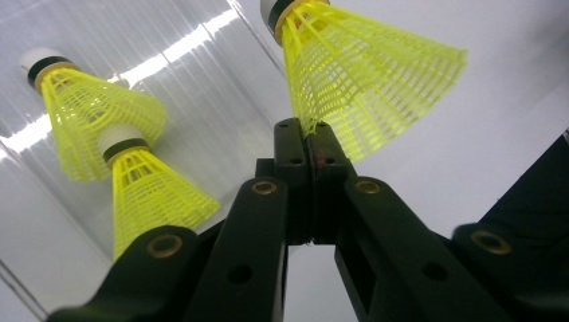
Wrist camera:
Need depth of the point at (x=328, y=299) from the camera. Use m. 0.232m.
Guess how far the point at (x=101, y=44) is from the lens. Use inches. 7.8in.
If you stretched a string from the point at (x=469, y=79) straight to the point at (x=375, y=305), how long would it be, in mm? 289mm.
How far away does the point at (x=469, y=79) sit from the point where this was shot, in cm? 27.8cm.
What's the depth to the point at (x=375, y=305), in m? 0.063m.
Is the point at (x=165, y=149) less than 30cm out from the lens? Yes.
